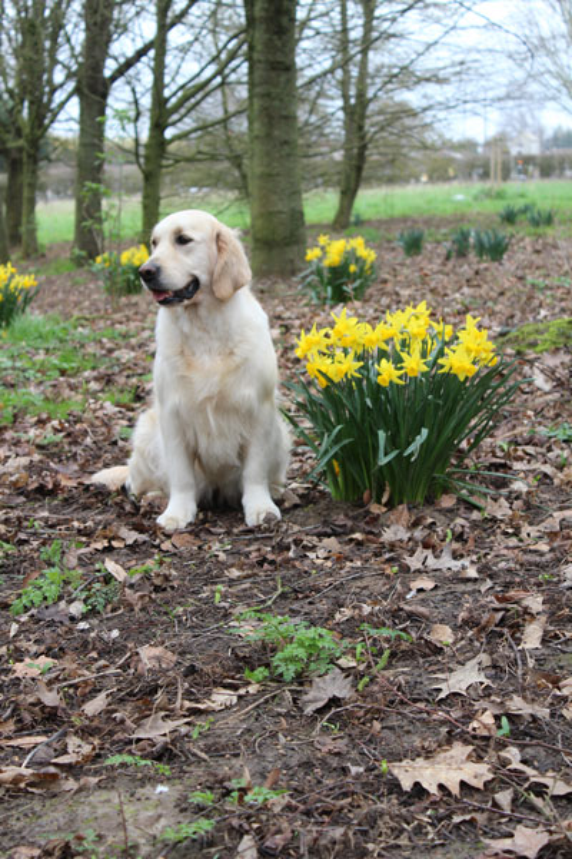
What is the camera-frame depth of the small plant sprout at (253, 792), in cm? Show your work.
Edges: (229, 783), (285, 795)
Actual span parallel to the image plane ~ 13.2 cm
Span in the image = sqrt((285 - 229)**2 + (795 - 783)**2) = 57 px
Focal length ~ 840 px
Depth = focal length * actual span / span in the image = 840 * 13.2 / 57 = 194.5 cm
